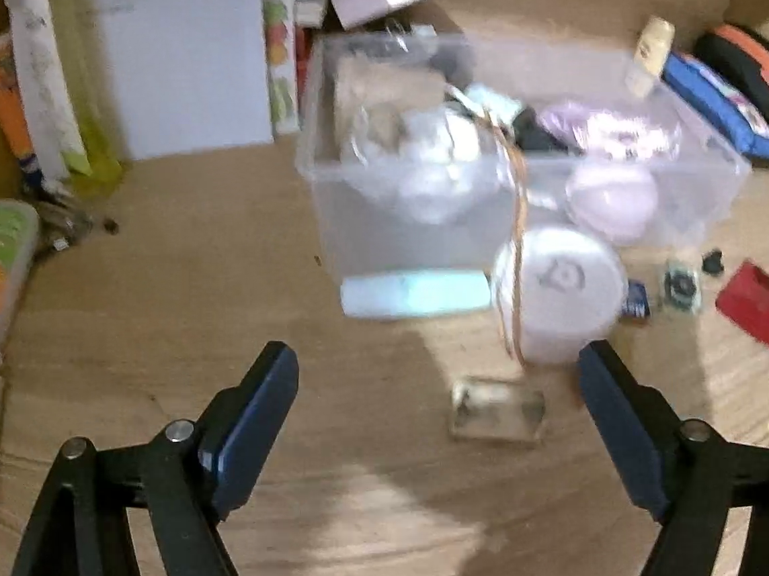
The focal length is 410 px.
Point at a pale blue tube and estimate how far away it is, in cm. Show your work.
Position in the image: (416, 296)
Endpoints: (413, 270), (416, 317)
Size in the image = √((416 - 413)² + (317 - 270)²) = 47 px
Actual size ≈ 2.2 cm
Depth = focal length × actual size / size in the image = 410 × 2.2 / 47 = 19.2 cm
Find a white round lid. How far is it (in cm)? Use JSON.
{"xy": [564, 296], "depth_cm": 17.3}
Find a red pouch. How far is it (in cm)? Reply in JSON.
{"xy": [762, 309], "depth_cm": 20.0}
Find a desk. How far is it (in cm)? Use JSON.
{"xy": [372, 541], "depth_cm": 12.1}
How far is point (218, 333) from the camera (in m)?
0.174
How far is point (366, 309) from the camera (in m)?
0.186
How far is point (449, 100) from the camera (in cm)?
23.9
